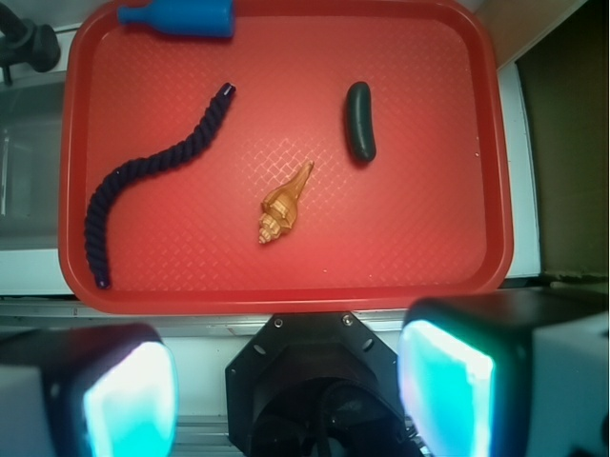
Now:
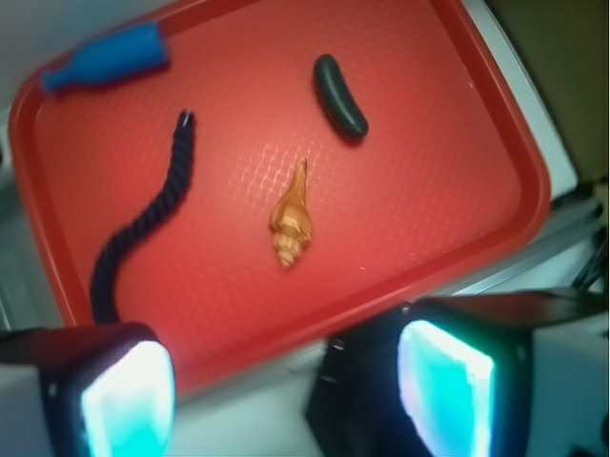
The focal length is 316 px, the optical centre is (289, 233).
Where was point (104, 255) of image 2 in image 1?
[114, 176]
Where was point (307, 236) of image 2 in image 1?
[288, 225]
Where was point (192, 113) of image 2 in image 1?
[234, 87]
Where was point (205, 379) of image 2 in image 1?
[157, 311]
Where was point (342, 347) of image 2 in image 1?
[280, 327]
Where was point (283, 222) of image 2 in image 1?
[273, 205]
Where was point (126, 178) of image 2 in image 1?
[158, 119]
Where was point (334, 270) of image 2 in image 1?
[300, 263]
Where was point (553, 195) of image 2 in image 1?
[510, 273]
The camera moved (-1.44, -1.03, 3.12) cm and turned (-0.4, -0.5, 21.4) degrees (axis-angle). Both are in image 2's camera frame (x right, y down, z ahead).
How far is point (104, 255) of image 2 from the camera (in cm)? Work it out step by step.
In image 1: (114, 176)
Lens distortion: small
With the camera's turn undone = (114, 176) rotated by (0.4, 0.5, -21.4) degrees = (108, 241)
Disparity in y = 241 - 255 = -14 px
Pixels from centre = 241 - 233 = 8 px
Depth = (focal length × move down - pixels from centre × move ahead) / disparity = (316 × (-1.03) - 8 × 3.12) / (-14) = (-325.48 - 24.96) / (-14) = -350.44 / (-14) = 25.0 cm
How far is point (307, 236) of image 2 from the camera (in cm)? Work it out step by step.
In image 1: (288, 225)
Lens distortion: small
With the camera's turn undone = (288, 225) rotated by (0.4, 0.5, -21.4) degrees = (287, 223)
Disparity in x = 287 - 307 = -20 px
Pixels from centre = 287 - 289 = -2 px
Depth = (focal length × move right - pixels from centre × move ahead) / disparity = (316 × (-1.44) - (-2) × 3.12) / (-20) = (-455.04 - (-6.24)) / (-20) = -448.8 / (-20) = 22.4 cm
